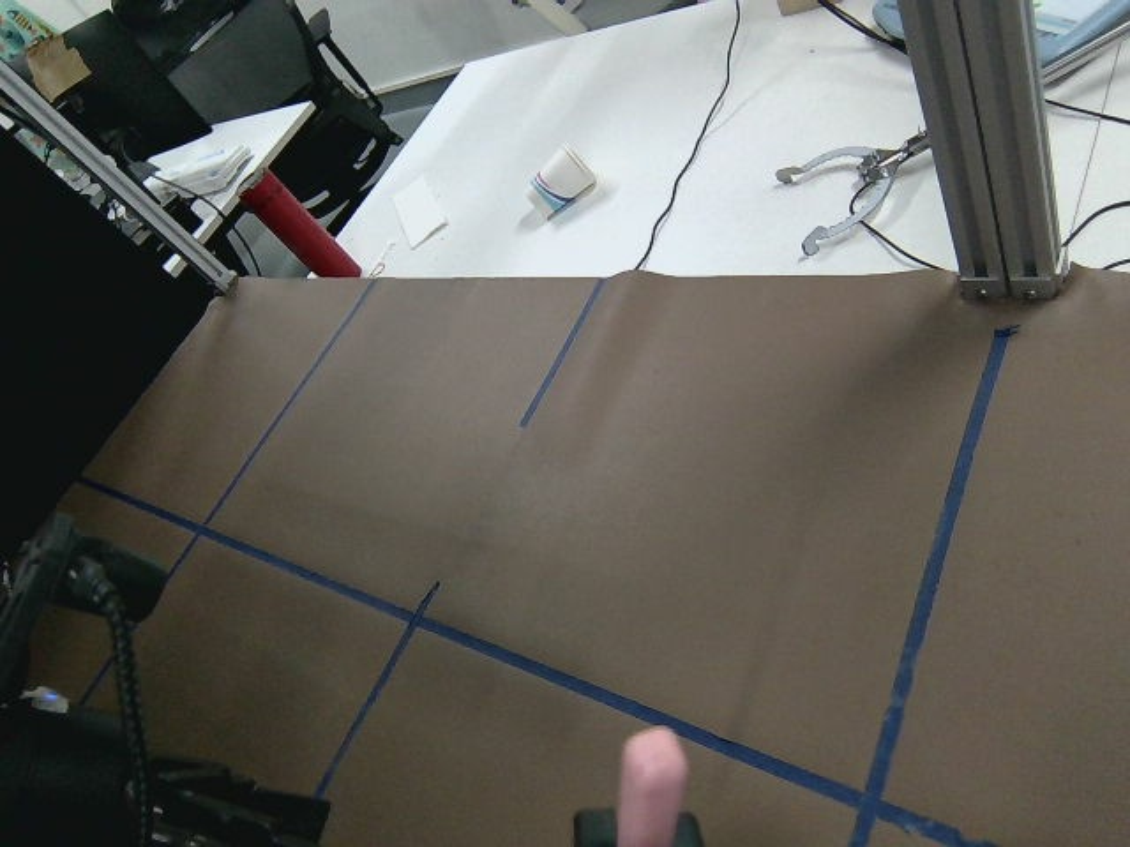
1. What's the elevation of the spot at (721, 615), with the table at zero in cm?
Its height is 0.0 cm.
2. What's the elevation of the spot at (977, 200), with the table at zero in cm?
It's 10.1 cm up.
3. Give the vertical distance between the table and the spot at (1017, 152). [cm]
Its height is 13.7 cm.
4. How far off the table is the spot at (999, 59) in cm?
Its height is 20.5 cm.
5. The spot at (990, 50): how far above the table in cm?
It's 21.2 cm up.
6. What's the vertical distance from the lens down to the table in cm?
The camera is at 51.6 cm.
